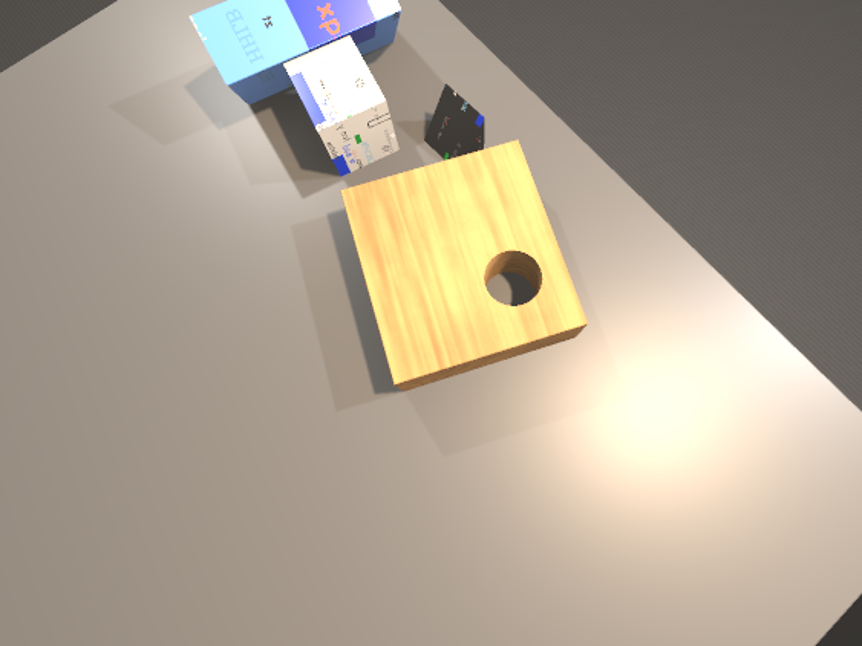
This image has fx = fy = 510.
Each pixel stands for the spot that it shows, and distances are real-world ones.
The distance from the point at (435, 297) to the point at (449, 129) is 14.9 centimetres.
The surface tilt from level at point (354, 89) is 0°.
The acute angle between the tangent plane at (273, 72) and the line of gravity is 28°.
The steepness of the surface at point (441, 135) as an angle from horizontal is 57°.
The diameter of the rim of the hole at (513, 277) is 4.0 centimetres.
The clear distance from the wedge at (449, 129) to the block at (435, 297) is 1.2 centimetres.
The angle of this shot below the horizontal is 76°.
